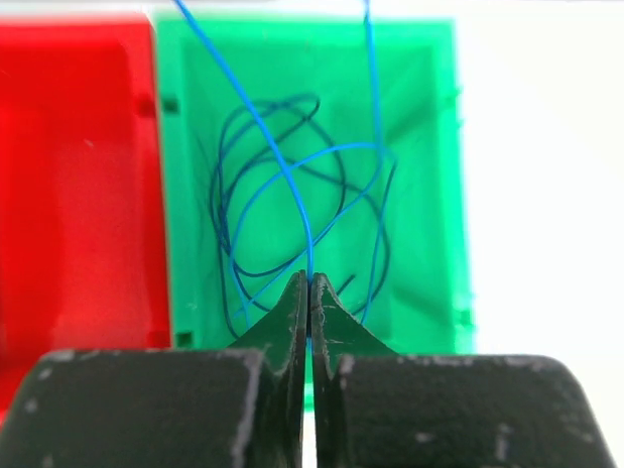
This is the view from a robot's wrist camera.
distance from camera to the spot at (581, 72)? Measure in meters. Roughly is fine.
~0.25 m

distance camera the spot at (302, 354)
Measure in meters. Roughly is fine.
~0.08 m

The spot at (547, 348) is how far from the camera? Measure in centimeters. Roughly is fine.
~25 cm

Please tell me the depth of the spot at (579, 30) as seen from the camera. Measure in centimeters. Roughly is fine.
~25 cm

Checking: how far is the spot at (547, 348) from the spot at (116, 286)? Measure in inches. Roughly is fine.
~11 in

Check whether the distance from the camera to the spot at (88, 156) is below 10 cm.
no

